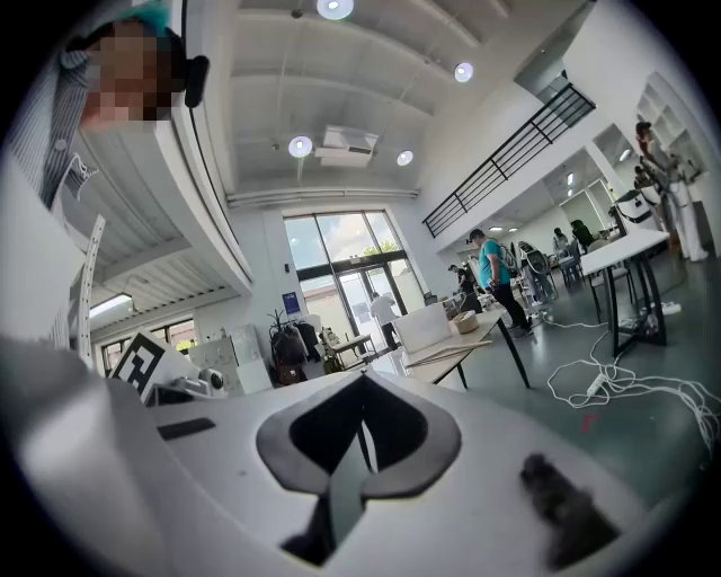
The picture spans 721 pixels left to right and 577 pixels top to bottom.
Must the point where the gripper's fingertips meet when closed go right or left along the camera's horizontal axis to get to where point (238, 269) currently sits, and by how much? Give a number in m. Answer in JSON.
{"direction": "left", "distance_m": 2.210}

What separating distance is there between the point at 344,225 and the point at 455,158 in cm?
428.7

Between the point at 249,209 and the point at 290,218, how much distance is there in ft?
3.917

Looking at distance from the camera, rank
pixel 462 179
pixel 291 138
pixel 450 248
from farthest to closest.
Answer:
pixel 450 248 > pixel 462 179 > pixel 291 138

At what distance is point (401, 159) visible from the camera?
4.487 meters

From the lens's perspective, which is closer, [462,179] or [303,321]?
[303,321]

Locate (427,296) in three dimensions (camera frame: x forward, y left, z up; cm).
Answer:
(460.8, -178.0, -24.9)

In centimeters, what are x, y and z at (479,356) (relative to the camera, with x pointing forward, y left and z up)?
(209.1, -166.9, -99.6)

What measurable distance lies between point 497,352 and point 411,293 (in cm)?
355.2

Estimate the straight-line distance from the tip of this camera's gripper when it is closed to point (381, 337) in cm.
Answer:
466.0

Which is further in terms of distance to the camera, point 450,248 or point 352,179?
point 450,248

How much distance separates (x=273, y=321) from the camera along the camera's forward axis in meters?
3.402

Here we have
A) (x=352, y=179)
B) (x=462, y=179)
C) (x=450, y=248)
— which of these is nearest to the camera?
(x=462, y=179)

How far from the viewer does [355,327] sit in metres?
4.345

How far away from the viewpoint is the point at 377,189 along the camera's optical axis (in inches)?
207.55

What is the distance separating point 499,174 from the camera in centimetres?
338.0

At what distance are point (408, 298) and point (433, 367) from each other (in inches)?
183.52

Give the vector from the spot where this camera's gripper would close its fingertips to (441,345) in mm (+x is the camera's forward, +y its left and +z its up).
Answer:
(897, -498, -314)

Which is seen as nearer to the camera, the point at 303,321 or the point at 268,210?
the point at 303,321

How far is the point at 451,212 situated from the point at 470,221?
84.6cm

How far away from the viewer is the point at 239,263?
8.572 feet

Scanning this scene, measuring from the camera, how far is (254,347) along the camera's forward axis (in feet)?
8.953

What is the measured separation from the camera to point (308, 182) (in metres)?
4.603

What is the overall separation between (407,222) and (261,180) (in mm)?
5036

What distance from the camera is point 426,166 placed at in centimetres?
527.1

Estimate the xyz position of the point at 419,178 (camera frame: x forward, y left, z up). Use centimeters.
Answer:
(576.5, -215.1, 426.2)

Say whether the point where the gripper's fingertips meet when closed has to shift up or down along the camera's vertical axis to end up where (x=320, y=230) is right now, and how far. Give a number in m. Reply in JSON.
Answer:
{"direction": "up", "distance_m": 1.788}
